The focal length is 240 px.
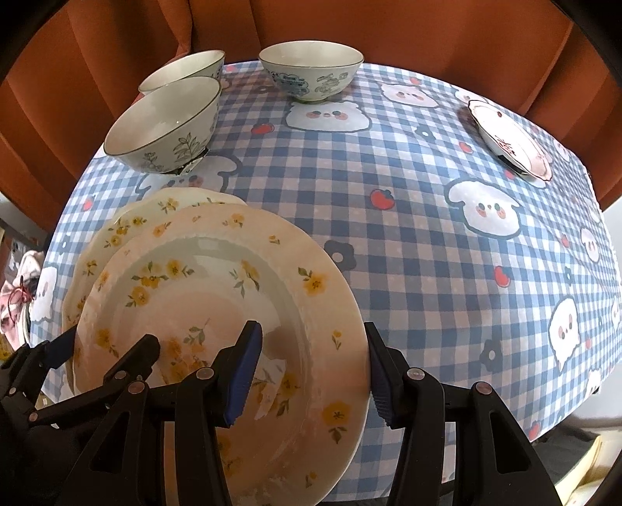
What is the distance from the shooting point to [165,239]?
0.147m

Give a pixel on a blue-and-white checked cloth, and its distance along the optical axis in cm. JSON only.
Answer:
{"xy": [408, 241], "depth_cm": 18.8}

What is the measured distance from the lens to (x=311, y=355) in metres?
0.101

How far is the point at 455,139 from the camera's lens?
0.248m

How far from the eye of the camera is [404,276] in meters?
0.177

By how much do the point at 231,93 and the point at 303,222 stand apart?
0.848 ft

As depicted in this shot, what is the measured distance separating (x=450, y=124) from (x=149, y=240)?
395mm

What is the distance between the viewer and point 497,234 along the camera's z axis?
0.194 meters

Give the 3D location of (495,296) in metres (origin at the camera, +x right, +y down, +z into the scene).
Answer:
(0.171, 0.027, 0.171)

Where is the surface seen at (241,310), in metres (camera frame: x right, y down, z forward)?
(-0.042, 0.027, 0.141)

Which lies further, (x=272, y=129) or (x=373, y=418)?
(x=272, y=129)

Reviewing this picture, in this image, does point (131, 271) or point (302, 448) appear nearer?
point (302, 448)

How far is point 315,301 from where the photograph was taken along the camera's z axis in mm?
113

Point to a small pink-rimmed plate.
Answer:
(509, 138)

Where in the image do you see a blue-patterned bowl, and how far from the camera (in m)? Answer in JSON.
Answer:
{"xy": [311, 72], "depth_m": 0.185}

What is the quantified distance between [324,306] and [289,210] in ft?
0.360

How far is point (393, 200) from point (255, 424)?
0.205m

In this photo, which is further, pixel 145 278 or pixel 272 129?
pixel 272 129

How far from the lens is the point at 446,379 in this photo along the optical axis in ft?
0.485

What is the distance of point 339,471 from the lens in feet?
0.243
